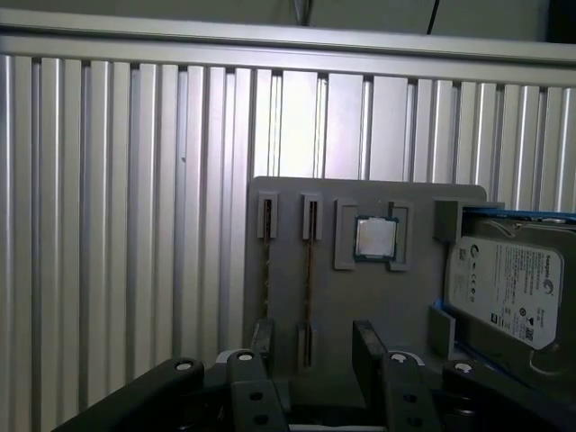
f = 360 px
**Question:** Find the distance between the grey tray at (415, 297) and the camera.
Options: 308 mm | 66 mm | 142 mm
**Answer:** 308 mm

**Question:** Work out how far the ram at (310, 271) is from the camera's viewpoint.
Options: 596 mm | 298 mm | 149 mm | 1193 mm
**Answer:** 298 mm

**Question:** depth of the surface at (86, 345)
Options: 607 mm | 2387 mm | 306 mm | 1203 mm
**Answer:** 306 mm

**Question:** Length of the straight line joining the grey tray at (415, 297) and the ram at (310, 271)?
Options: 47 mm | 95 mm | 24 mm
**Answer:** 95 mm

**Question:** the camera and the surface at (235, 14) less than 700 mm apart?
Options: Yes | No
**Answer:** Yes

**Question:** Judge whether the surface at (255, 228) lies more than 700 mm away from the camera.
Options: Yes | No
**Answer:** No

